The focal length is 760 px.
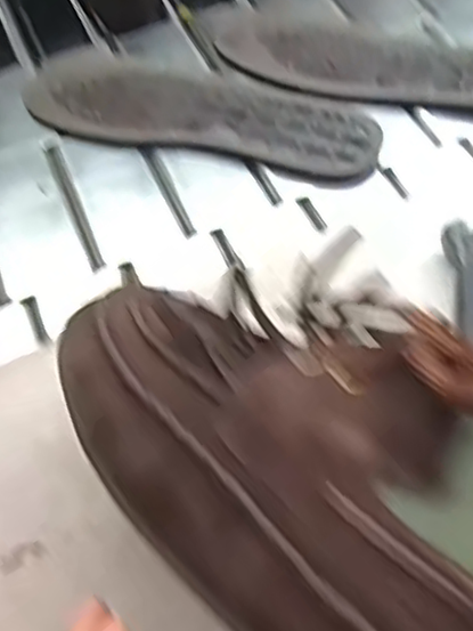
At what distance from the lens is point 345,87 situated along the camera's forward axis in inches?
22.37

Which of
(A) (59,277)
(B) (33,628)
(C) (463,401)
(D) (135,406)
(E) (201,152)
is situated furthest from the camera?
(E) (201,152)

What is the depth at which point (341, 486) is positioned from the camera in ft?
0.694

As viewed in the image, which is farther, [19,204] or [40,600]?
[19,204]

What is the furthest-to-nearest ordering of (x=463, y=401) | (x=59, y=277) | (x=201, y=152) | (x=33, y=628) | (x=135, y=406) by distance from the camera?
(x=201, y=152)
(x=59, y=277)
(x=33, y=628)
(x=135, y=406)
(x=463, y=401)

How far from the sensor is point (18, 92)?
0.584 meters

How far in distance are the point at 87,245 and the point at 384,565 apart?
34.8cm

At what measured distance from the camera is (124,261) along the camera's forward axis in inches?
19.33

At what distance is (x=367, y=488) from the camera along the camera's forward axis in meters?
0.211

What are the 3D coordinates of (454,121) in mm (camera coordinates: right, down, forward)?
(158, -141, 549)

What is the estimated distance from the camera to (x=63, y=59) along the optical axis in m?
0.605

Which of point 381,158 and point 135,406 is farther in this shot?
point 381,158

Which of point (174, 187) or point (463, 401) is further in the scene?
point (174, 187)

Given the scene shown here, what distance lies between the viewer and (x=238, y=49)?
59.4 centimetres

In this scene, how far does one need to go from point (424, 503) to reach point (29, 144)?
438 mm

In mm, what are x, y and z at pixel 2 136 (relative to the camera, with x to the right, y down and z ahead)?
(-174, -133, 558)

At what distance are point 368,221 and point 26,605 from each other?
0.312m

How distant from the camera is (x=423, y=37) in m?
0.607

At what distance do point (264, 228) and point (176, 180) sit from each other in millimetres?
74

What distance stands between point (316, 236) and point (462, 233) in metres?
0.125

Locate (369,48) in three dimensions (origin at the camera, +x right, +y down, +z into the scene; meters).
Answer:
(0.105, -0.210, 0.590)

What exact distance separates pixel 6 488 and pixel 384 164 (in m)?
0.331

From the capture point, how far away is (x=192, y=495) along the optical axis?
222 mm
